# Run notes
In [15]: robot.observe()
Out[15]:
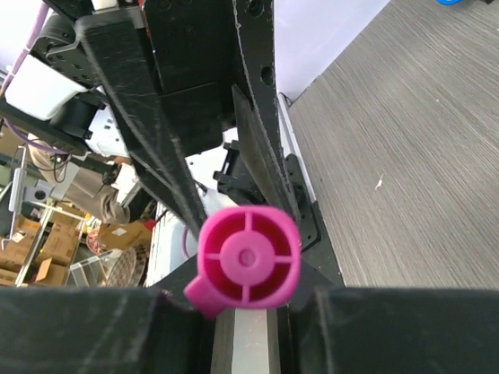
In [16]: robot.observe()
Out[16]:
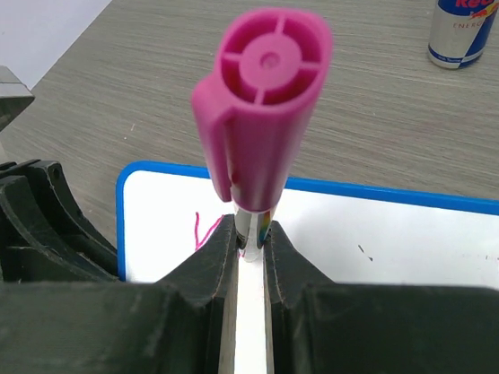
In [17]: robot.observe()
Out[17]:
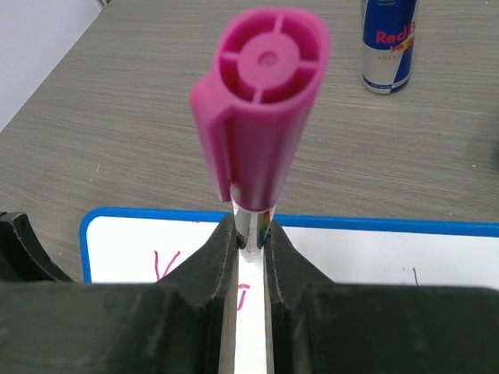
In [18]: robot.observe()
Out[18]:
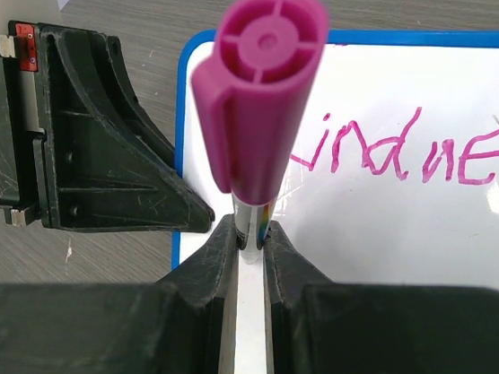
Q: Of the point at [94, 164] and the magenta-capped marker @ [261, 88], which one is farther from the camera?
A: point at [94, 164]
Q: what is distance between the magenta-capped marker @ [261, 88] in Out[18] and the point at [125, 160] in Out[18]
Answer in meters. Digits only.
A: 0.155
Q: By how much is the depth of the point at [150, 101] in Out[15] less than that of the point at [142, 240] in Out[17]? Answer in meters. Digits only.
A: 0.068
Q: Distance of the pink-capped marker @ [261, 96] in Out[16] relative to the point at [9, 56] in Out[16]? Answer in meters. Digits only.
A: 0.675
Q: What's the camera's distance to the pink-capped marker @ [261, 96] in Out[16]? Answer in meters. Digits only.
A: 0.047
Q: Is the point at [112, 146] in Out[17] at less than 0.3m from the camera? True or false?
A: False
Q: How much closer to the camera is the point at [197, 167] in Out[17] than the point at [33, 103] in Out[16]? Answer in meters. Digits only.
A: 0.120
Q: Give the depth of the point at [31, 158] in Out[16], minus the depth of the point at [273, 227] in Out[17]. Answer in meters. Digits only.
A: 0.352
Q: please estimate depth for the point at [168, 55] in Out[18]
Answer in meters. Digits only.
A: 0.407
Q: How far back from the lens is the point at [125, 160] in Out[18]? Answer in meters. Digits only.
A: 0.184
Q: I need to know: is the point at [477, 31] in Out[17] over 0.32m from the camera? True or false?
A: True
